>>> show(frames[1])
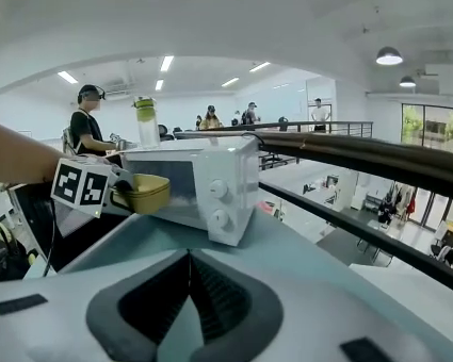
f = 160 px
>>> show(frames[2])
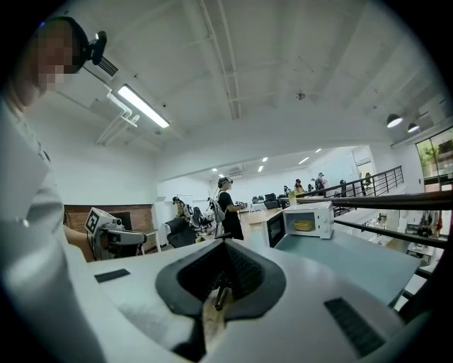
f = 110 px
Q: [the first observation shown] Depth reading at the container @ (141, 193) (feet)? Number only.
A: 1.1
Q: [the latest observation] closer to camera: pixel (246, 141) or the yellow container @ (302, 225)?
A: yellow container @ (302, 225)
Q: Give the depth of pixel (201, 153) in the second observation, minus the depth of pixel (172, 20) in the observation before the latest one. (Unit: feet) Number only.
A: 4.6
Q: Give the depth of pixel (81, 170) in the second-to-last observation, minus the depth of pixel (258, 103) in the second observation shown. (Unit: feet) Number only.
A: -7.8
